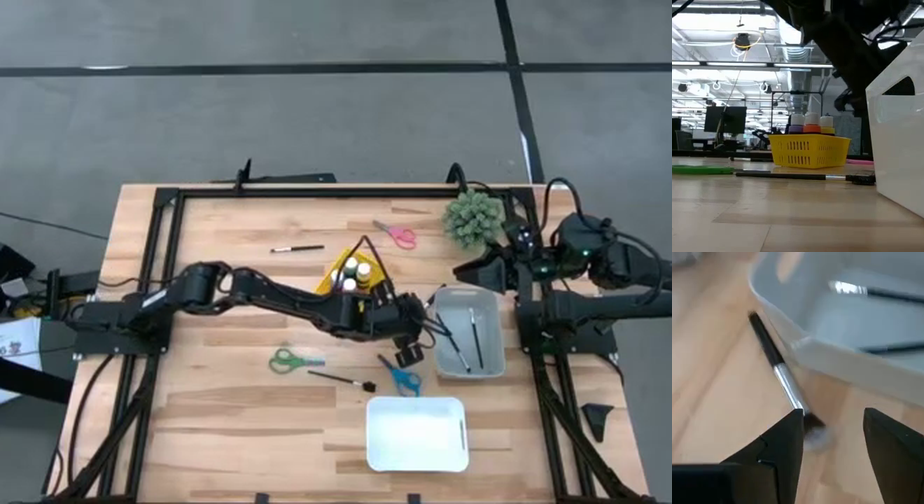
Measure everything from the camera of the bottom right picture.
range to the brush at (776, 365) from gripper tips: 9.9 centimeters
